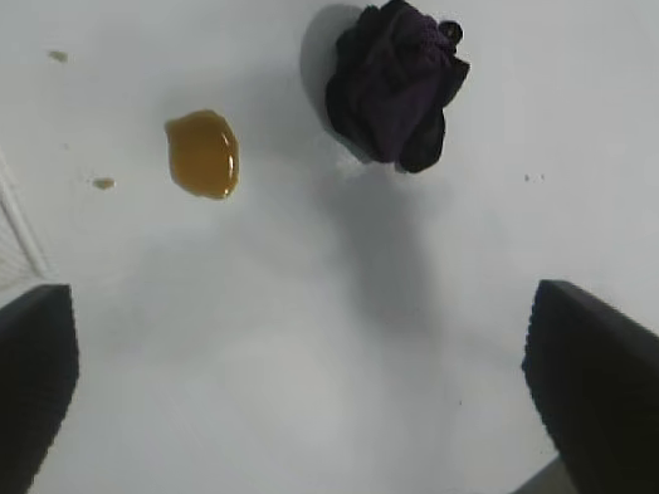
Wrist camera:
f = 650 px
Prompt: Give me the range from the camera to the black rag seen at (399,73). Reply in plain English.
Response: It's about 372 mm away.

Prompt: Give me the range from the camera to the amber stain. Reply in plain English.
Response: It's about 359 mm away.

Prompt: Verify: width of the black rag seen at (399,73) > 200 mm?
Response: Nope

